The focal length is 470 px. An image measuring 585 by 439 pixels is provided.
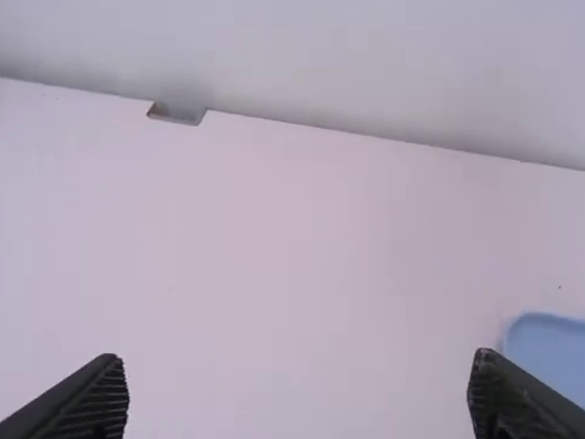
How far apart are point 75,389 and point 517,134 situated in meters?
0.543

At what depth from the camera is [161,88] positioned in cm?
57.1

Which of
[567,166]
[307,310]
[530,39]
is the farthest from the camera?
[567,166]

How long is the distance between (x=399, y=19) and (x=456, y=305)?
276 mm

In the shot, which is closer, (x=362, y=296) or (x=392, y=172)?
(x=362, y=296)

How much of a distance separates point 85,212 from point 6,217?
0.235 ft

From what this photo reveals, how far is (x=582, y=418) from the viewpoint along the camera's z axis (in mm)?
66

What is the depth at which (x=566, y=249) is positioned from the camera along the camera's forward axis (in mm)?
442

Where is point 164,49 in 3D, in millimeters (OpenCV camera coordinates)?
(-147, -195, 529)

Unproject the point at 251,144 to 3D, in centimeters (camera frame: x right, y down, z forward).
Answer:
(-4.6, -8.3, 51.7)

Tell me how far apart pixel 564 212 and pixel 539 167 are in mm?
67

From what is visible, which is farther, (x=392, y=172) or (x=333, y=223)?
(x=392, y=172)

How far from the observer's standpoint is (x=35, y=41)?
0.554 meters

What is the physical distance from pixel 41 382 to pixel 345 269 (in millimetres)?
254

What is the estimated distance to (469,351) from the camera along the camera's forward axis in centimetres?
37.3

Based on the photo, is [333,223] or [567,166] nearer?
[333,223]

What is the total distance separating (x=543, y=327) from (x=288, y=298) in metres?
0.210

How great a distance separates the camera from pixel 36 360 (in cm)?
35.1

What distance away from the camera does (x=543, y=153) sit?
1.744ft

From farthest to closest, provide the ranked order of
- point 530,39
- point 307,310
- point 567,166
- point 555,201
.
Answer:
point 567,166
point 555,201
point 530,39
point 307,310

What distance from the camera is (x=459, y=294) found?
40.6 cm

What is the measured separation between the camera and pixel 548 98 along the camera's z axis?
48.1 cm

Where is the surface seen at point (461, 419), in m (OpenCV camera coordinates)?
(0.122, 0.144, 0.339)
